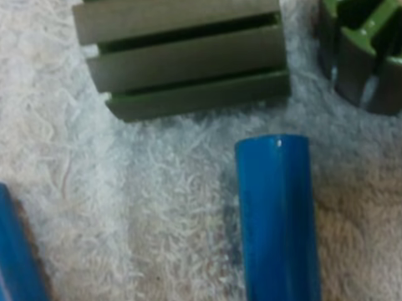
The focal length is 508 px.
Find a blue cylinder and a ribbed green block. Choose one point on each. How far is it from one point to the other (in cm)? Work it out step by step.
Blue cylinder: pixel (275, 237), depth: about 9.7 cm
Ribbed green block: pixel (184, 47), depth: about 10.3 cm
Gap in the image plane: about 4.2 cm
Depth gap = 10.3 - 9.7 = 0.6 cm
Total distance = sqrt(gap in the image plane^2 + depth gap^2) = sqrt(4.2^2 + 0.6^2) = 4.2 cm
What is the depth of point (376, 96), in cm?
11.7
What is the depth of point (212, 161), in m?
0.134
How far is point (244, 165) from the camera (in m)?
0.101
